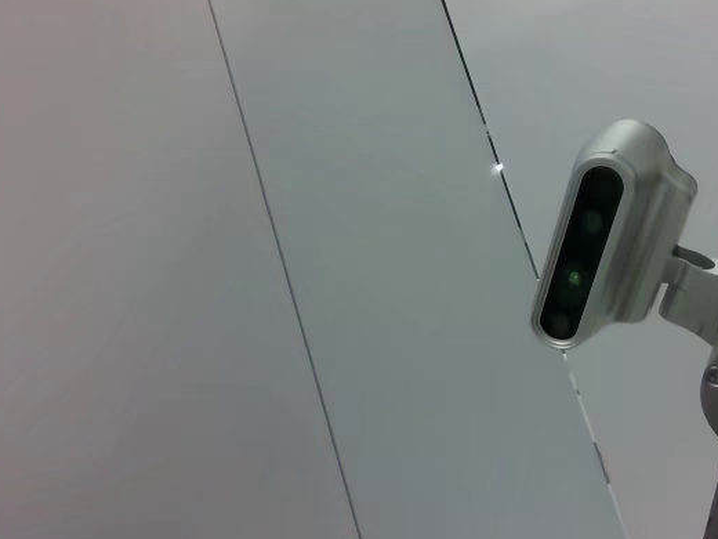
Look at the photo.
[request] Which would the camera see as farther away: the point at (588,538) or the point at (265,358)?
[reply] The point at (588,538) sits farther back.
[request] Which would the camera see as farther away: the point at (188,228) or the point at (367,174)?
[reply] The point at (367,174) sits farther back.
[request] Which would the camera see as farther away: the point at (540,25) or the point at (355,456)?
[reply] The point at (540,25) sits farther back.
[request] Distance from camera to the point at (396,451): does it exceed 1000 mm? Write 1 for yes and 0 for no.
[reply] 0
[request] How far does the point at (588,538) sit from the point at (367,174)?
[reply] My estimate is 420 mm.
